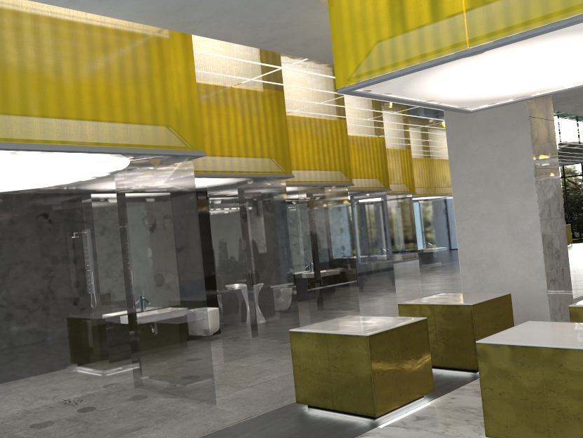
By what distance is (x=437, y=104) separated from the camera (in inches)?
358

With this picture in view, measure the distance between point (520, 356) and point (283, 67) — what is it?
7729mm

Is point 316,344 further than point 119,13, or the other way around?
point 316,344

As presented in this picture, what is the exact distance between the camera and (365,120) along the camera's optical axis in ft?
65.4

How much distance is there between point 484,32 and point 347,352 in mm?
4145

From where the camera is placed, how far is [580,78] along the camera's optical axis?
858 cm

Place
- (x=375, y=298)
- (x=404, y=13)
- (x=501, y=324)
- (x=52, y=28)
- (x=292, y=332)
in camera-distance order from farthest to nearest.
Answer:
(x=375, y=298)
(x=501, y=324)
(x=292, y=332)
(x=52, y=28)
(x=404, y=13)

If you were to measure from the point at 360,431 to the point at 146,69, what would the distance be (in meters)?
5.71

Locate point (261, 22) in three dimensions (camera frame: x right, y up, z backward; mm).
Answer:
(-417, 2614, -8185)

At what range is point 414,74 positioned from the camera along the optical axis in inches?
281

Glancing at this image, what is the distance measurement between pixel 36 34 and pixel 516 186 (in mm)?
9587

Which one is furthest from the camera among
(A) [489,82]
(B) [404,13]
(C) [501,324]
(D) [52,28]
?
(C) [501,324]

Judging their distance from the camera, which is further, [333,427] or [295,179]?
[295,179]

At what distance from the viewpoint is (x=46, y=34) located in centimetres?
734

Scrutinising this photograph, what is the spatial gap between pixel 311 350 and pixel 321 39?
4554mm

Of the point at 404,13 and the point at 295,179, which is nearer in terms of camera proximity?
the point at 404,13

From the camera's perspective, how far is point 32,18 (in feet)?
23.7

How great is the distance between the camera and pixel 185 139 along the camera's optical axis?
29.7 feet

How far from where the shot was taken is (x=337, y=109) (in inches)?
690

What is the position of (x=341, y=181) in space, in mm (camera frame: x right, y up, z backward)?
(1422, 1125, -18819)

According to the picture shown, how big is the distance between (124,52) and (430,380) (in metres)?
6.37

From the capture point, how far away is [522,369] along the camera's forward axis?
22.5 ft

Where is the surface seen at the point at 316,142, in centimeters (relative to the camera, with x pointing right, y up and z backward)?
(67, 221, -1804)
